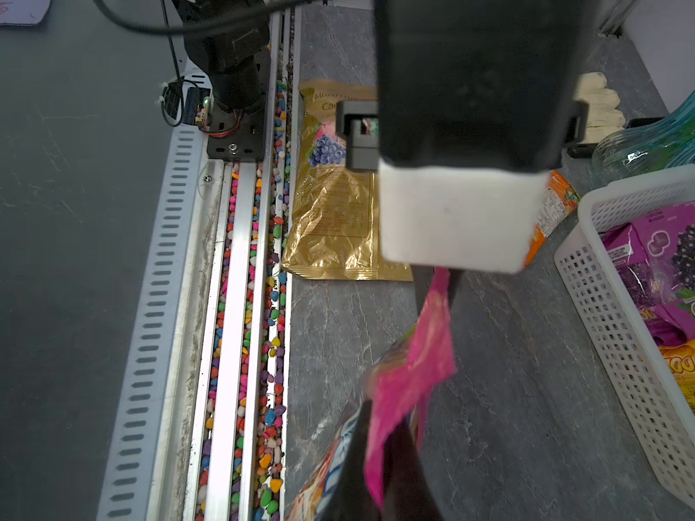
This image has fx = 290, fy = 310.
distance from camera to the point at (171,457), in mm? 302 mm.
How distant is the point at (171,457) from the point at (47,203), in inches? 12.3 in.
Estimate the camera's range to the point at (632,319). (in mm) 260 mm.
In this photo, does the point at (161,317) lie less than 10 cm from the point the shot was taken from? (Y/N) N.
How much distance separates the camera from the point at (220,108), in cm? 41.7 cm.
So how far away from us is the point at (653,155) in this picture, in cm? 34.4 cm.
